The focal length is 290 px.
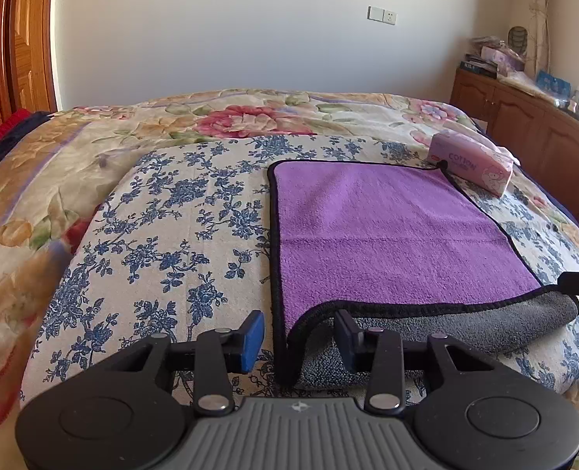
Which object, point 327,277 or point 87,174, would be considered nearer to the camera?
point 327,277

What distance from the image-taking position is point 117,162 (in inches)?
17.75

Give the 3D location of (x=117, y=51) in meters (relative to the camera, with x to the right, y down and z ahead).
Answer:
(-0.987, -1.058, 1.192)

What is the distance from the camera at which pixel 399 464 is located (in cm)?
3.8

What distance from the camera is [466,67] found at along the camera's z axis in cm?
138.1

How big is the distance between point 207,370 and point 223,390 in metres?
0.01

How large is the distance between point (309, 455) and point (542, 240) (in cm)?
46.0

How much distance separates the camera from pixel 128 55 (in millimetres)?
1225

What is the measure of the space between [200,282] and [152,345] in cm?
14.0

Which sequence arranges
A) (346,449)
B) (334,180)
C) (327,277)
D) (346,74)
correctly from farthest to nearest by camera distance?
(346,74), (334,180), (327,277), (346,449)

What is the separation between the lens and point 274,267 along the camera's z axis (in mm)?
237

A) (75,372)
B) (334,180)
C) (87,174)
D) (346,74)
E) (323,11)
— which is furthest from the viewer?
(346,74)

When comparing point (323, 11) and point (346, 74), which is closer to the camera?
point (323, 11)

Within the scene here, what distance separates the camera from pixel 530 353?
0.17 meters

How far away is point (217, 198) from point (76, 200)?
0.810 ft

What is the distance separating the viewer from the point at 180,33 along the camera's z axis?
1.22 m

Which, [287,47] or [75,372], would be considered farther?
[287,47]

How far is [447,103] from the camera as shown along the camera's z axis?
163.9 cm

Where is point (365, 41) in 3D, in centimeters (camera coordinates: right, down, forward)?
(42.6, -113.1, 137.0)

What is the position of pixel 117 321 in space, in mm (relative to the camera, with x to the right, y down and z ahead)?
(-131, 63, 185)

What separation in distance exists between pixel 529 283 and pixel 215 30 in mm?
1682

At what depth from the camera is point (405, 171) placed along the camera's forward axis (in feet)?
1.38

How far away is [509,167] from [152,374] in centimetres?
54.2
